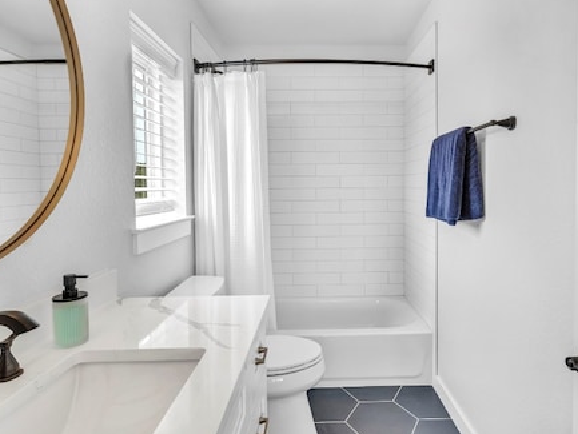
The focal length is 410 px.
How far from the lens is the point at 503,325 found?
1582mm

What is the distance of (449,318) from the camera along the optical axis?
2.29 metres

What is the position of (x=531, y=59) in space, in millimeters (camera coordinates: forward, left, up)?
(1317, -824, 533)

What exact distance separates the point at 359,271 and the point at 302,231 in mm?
569

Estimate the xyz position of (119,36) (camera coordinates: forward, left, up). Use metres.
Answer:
(1.57, 0.62, 0.67)

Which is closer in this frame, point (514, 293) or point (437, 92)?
point (514, 293)

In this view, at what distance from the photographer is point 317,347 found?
7.22ft

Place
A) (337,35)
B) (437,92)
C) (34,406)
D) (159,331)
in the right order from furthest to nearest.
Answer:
(337,35), (437,92), (159,331), (34,406)

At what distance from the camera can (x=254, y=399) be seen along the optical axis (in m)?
1.17

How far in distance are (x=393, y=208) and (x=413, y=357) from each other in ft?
3.89

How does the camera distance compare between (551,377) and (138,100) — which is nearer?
(551,377)

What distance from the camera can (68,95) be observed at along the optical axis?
1.19 metres

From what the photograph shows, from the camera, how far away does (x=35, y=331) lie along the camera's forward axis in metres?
1.10

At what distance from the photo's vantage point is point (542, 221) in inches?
50.4

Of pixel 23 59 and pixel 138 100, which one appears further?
pixel 138 100

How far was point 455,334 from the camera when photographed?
217 cm

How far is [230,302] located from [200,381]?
53 cm

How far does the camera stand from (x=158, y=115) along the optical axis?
2.21 meters

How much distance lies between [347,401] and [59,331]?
1.86m

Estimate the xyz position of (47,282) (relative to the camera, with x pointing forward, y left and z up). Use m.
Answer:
(1.19, 0.64, -0.17)

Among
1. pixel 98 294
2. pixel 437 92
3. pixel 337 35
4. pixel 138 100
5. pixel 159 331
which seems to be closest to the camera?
pixel 159 331

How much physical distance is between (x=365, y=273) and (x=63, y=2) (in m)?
2.71

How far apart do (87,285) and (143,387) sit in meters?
0.47
